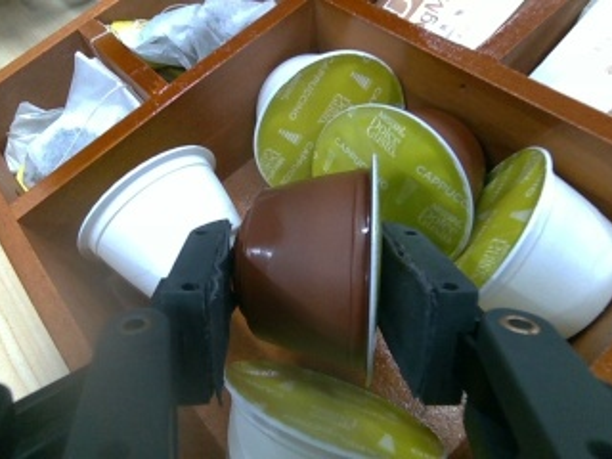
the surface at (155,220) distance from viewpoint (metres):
0.11
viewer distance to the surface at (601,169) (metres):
0.11
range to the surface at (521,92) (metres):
0.11
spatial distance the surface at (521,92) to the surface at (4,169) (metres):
0.17
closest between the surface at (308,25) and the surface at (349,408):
surface at (349,408)
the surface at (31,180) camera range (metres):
0.14
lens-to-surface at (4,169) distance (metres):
0.14
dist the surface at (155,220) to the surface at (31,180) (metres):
0.07
